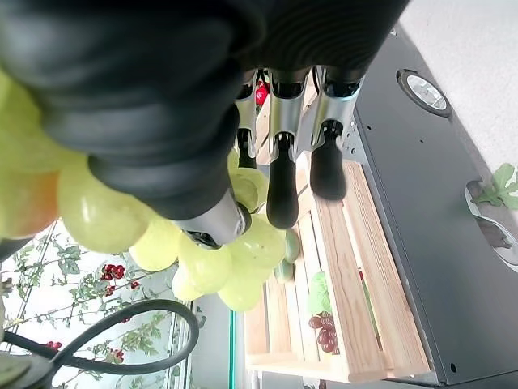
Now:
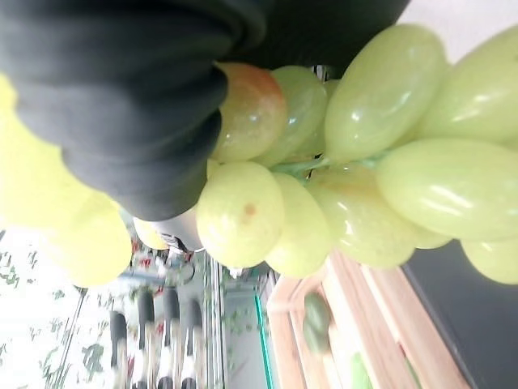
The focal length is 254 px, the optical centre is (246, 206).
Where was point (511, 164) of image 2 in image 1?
out of view
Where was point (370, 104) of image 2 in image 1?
out of view
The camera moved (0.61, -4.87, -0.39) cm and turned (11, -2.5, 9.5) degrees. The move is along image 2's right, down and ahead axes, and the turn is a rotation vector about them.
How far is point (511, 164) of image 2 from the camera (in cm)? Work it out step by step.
In image 1: out of view, so can't triangulate
Estimated depth ≈ 6.1 cm
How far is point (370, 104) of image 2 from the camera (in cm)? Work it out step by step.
In image 1: out of view, so can't triangulate
Estimated depth ≈ 7.5 cm
